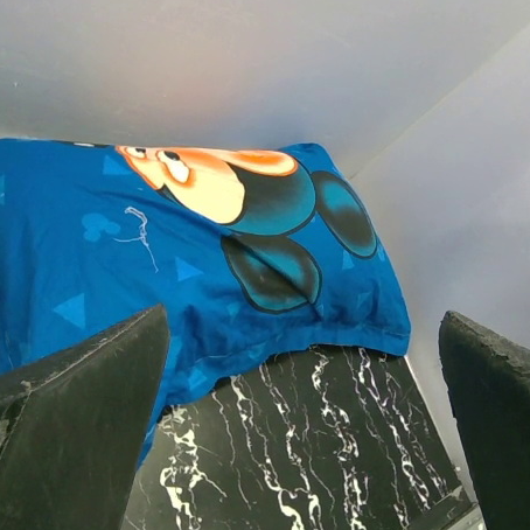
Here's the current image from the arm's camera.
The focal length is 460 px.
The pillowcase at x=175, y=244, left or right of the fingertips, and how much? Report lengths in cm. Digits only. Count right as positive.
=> -14.7
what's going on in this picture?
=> a gripper's two dark jaws are reaching toward a pillow with a cartoon character on it, lying on a marbled surface in the corner between two pale walls.
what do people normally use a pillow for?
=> it's for resting your head on, usually while sleeping.
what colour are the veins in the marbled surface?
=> they're white.
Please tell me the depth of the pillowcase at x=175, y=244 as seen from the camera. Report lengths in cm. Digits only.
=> 51.1
